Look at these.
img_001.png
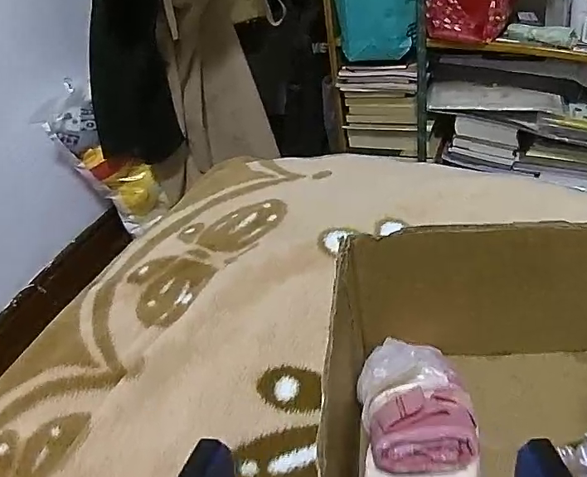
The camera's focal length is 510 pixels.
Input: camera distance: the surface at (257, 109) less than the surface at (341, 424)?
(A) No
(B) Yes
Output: A
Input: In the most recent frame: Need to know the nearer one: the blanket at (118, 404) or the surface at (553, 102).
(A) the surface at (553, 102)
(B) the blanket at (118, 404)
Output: B
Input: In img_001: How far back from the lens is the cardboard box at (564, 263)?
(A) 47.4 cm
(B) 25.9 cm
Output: B
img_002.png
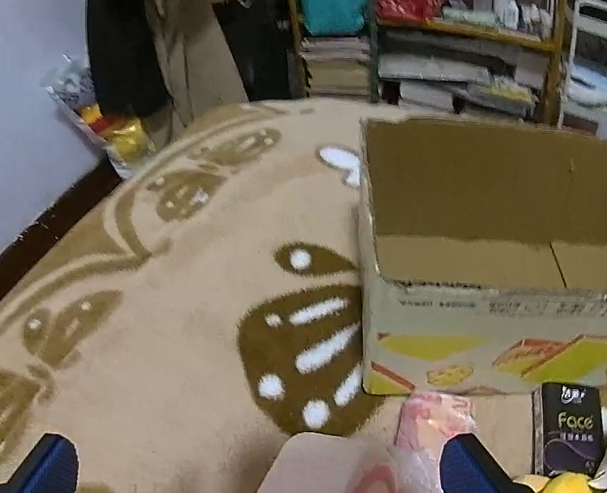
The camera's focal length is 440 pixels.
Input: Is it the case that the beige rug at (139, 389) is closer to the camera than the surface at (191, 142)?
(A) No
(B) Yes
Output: B
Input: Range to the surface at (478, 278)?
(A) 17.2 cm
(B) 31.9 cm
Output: B
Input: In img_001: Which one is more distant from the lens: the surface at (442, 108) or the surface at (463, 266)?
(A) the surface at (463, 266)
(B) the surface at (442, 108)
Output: B
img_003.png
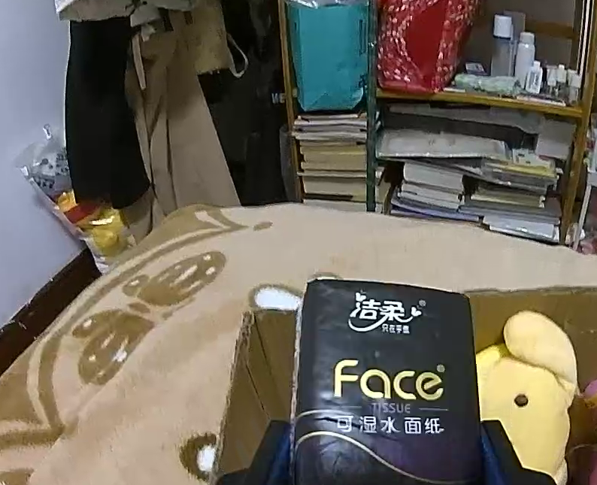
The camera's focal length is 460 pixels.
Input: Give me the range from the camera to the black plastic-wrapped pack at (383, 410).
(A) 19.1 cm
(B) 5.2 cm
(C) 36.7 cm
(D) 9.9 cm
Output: D
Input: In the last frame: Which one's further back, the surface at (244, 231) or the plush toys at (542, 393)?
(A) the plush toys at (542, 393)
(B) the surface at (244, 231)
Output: B
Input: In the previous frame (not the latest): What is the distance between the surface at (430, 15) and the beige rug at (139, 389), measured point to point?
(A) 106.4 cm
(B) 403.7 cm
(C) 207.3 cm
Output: A
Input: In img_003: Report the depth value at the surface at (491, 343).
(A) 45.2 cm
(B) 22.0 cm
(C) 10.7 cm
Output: B
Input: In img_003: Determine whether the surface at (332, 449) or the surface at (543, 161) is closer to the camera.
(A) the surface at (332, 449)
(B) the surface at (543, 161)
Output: A
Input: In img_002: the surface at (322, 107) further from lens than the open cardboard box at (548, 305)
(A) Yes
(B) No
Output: A
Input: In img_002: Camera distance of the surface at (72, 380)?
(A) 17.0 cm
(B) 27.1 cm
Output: B
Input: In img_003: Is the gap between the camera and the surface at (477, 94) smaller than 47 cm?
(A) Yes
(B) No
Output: B
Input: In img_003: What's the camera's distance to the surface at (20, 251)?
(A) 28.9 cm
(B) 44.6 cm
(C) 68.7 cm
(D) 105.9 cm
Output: D
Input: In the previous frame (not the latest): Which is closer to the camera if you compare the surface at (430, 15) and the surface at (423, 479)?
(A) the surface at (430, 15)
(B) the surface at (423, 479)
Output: B
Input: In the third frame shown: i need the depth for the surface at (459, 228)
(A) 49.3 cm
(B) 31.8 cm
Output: A
